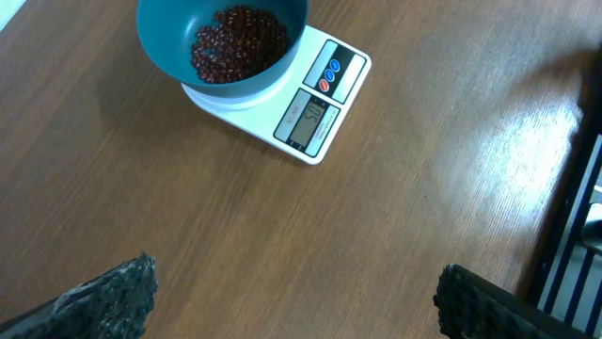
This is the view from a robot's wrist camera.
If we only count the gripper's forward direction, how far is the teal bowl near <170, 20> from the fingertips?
30 cm
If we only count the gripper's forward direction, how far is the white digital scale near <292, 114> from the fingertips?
28 cm
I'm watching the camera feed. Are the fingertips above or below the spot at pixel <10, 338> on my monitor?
above
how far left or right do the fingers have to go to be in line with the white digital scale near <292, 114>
left: 1 cm
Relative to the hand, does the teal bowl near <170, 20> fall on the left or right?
left
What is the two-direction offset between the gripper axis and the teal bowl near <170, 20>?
left: 14 cm / up: 7 cm
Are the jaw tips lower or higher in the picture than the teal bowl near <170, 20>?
lower
